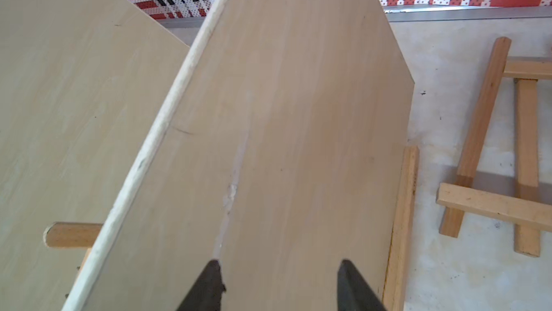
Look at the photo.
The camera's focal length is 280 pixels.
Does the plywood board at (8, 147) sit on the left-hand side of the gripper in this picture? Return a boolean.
true
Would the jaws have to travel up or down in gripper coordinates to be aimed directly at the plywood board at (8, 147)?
down
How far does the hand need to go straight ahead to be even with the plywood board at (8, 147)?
174 millimeters
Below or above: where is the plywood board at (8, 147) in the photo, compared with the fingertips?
above
